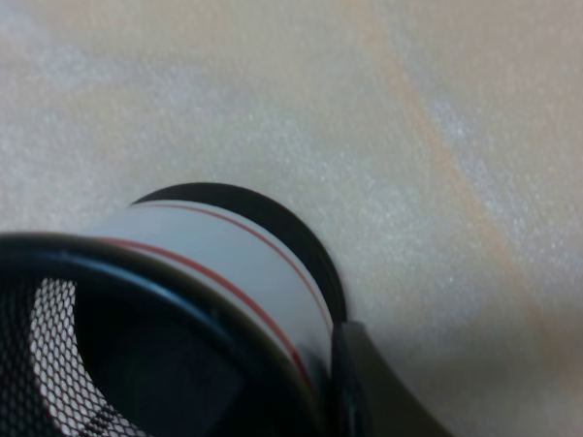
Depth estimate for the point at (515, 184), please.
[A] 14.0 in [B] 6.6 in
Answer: B
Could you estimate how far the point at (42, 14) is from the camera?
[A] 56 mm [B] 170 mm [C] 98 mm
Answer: B
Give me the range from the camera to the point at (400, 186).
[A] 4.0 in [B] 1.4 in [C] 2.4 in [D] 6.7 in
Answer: D
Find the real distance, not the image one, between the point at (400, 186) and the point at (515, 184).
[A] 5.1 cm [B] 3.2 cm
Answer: B
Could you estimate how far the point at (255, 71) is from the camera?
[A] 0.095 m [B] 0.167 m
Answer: B
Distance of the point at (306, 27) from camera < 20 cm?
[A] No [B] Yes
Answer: B
